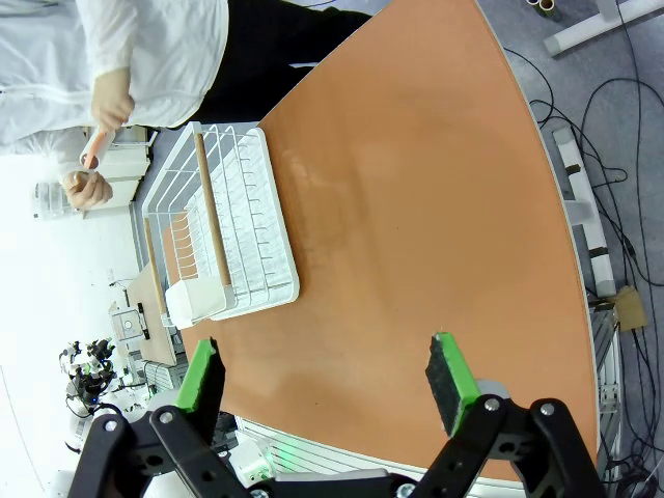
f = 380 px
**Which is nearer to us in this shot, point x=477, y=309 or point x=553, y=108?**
Point x=477, y=309

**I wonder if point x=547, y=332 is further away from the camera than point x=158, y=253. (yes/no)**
No

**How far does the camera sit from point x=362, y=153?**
0.481 m

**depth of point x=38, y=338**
3.549 m

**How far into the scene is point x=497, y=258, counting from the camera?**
0.359 m

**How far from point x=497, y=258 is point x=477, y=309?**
0.061 m

